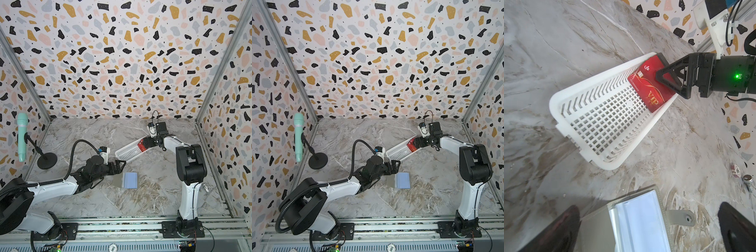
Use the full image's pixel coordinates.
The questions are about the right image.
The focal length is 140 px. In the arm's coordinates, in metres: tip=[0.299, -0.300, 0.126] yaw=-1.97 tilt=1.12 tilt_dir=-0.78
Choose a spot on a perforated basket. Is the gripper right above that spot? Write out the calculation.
Perforated basket: at (554, 104)
Going straight down, the gripper lands at: (592, 214)
Error right in the picture ≈ -0.074 m
Error up in the picture ≈ 0.095 m
Picture right, in the arm's axes = (cos(yaw), sin(yaw)) = (cos(-1.97), sin(-1.97)) = (-0.389, -0.921)
Picture up, in the arm's axes = (-sin(yaw), cos(yaw)) = (0.921, -0.389)
Move = error right * picture right + error up * picture up = -0.074 * (-0.389, -0.921) + 0.095 * (0.921, -0.389) = (0.116, 0.031) m
Target = tip + move = (0.299, -0.300) + (0.116, 0.031) = (0.415, -0.269) m
Distance to move = sqrt(0.116^2 + 0.031^2) = 0.120 m
Lined up (within 0.02 m)? 0.120 >= 0.02, so no
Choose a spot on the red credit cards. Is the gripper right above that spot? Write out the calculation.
Red credit cards: at (645, 87)
Going straight down, the gripper lands at: (592, 214)
Error right in the picture ≈ 0.057 m
Error up in the picture ≈ 0.213 m
Picture right, in the arm's axes = (cos(yaw), sin(yaw)) = (cos(-1.97), sin(-1.97)) = (-0.389, -0.921)
Picture up, in the arm's axes = (-sin(yaw), cos(yaw)) = (0.921, -0.389)
Move = error right * picture right + error up * picture up = 0.057 * (-0.389, -0.921) + 0.213 * (0.921, -0.389) = (0.174, -0.135) m
Target = tip + move = (0.299, -0.300) + (0.174, -0.135) = (0.473, -0.435) m
Distance to move = sqrt(0.174^2 + (-0.135)^2) = 0.220 m
Lined up (within 0.02 m)? 0.220 >= 0.02, so no
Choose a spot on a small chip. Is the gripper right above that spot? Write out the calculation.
Small chip: at (735, 169)
Going straight down, the gripper lands at: (592, 214)
Error right in the picture ≈ 0.413 m
Error up in the picture ≈ 0.117 m
Picture right, in the arm's axes = (cos(yaw), sin(yaw)) = (cos(-1.97), sin(-1.97)) = (-0.389, -0.921)
Picture up, in the arm's axes = (-sin(yaw), cos(yaw)) = (0.921, -0.389)
Move = error right * picture right + error up * picture up = 0.413 * (-0.389, -0.921) + 0.117 * (0.921, -0.389) = (-0.053, -0.426) m
Target = tip + move = (0.299, -0.300) + (-0.053, -0.426) = (0.246, -0.726) m
Distance to move = sqrt((-0.053)^2 + (-0.426)^2) = 0.429 m
Lined up (within 0.02 m)? 0.429 >= 0.02, so no
